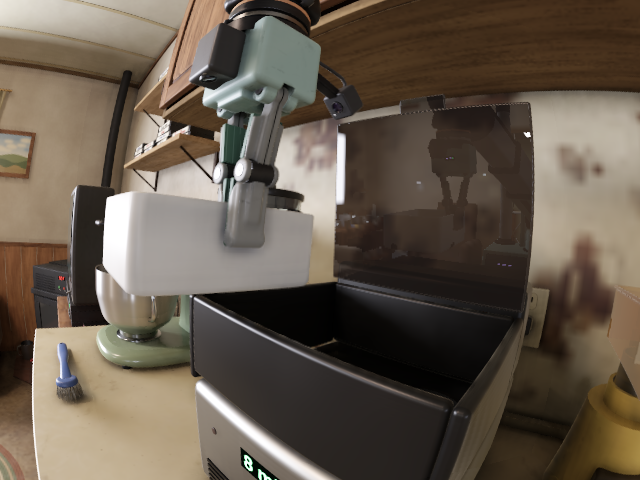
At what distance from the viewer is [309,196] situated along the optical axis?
2.554 feet

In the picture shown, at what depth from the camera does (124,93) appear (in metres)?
2.078

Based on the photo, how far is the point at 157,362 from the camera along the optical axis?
0.543 metres

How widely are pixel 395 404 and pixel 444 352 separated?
219mm

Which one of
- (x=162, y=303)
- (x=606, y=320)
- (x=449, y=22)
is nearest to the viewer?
(x=449, y=22)

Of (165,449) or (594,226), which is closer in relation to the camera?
(165,449)

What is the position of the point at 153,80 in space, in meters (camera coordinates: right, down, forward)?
(-1.298, -1.243, 1.984)

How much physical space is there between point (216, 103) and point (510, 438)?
60.1 centimetres

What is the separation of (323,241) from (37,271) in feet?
7.082

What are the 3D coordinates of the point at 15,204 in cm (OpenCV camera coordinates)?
(-243.9, -28.4, 165.2)

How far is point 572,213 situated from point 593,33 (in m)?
0.278

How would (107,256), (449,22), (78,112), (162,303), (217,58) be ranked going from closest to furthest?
(217,58), (107,256), (449,22), (162,303), (78,112)

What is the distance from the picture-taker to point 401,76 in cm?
48.1

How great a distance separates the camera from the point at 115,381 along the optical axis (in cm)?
45.6

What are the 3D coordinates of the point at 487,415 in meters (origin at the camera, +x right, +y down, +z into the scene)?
(0.111, 0.117, 0.165)

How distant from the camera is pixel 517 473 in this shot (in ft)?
0.950

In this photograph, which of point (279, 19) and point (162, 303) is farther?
point (162, 303)

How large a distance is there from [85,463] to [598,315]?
0.756 meters

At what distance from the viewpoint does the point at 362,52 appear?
420mm

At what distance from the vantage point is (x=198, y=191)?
1.212 meters

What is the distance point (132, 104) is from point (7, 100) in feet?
3.972

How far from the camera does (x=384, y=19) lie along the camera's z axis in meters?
0.328
